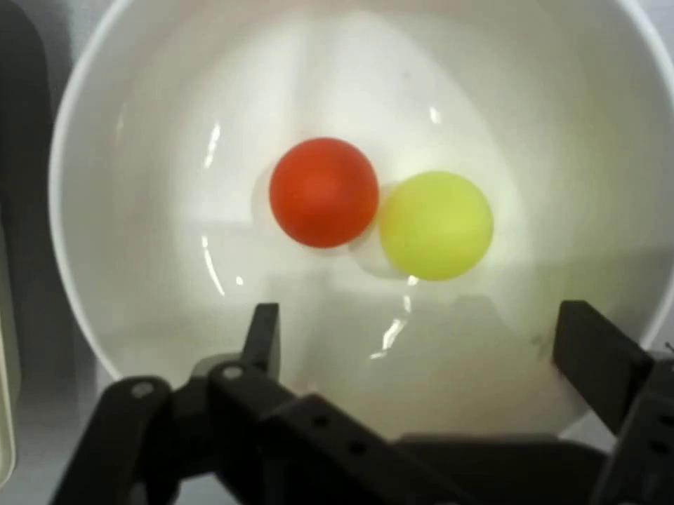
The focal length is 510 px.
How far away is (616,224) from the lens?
16.7cm

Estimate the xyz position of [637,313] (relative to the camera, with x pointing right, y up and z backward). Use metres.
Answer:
(0.089, -0.018, -0.157)

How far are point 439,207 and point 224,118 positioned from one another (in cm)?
8.5

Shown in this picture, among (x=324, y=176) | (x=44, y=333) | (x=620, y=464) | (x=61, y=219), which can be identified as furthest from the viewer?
(x=44, y=333)

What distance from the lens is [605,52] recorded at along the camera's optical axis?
14.5 cm

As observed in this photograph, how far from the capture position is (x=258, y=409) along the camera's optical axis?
0.323 feet

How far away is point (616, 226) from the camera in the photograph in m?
0.167

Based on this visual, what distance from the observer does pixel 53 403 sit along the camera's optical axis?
0.814 ft

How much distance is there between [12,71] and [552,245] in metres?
0.222

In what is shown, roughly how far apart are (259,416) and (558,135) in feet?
0.466

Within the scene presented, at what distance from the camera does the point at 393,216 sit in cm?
19.2

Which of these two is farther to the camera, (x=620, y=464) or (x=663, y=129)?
(x=663, y=129)

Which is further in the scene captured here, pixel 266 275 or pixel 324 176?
pixel 266 275

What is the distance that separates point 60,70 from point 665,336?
0.278 meters

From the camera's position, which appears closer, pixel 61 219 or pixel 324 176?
pixel 61 219

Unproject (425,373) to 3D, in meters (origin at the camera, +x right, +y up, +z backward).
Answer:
(0.035, -0.049, -0.208)

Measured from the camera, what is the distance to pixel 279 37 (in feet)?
0.601

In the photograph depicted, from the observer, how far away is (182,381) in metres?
0.178

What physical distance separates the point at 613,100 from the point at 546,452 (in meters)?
0.109

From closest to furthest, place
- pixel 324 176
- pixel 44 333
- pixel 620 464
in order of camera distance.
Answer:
pixel 620 464
pixel 324 176
pixel 44 333

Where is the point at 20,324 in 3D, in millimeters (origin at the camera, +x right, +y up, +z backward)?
(-149, -34, -237)

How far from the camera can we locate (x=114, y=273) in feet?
0.544

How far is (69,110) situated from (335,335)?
0.131 metres
